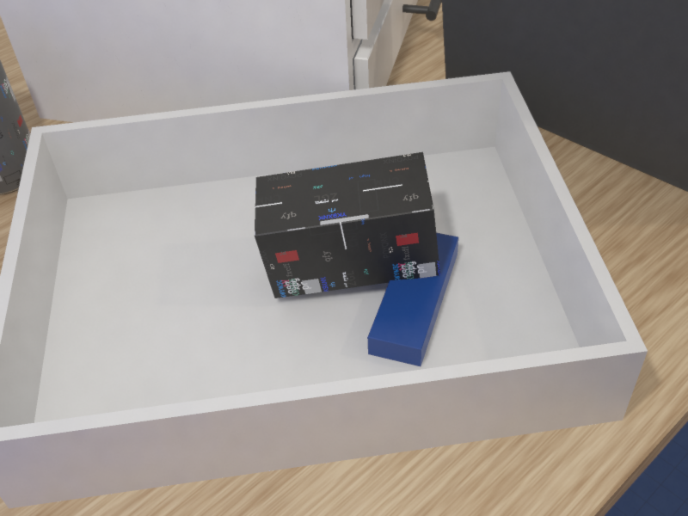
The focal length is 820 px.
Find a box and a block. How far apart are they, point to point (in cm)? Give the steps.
Box: at (347, 225), depth ≈ 56.4 cm
Block: at (412, 310), depth ≈ 58.6 cm
Offset in the image plane ≈ 7.6 cm
Depth offset = 58.6 − 56.4 = 2.2 cm
Distance = √(offset in the image plane² + depth offset²) = √(7.6² + 2.2²) = 7.9 cm
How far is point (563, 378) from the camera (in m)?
0.50
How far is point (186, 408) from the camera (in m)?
0.48
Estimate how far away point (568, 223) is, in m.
0.57
